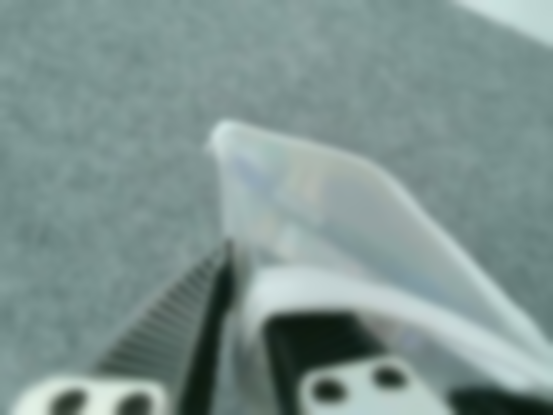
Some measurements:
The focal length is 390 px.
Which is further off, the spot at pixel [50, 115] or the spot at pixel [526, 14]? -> The spot at pixel [526, 14]
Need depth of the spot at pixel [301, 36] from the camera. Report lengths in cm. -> 33.8 cm
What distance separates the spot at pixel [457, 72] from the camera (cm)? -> 35.3 cm
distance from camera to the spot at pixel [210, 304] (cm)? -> 10.1 cm
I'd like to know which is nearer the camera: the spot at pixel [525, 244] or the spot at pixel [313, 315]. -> The spot at pixel [313, 315]
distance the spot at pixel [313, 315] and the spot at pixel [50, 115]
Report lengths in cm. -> 26.0 cm
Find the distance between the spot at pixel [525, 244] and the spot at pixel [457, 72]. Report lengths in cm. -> 16.2 cm
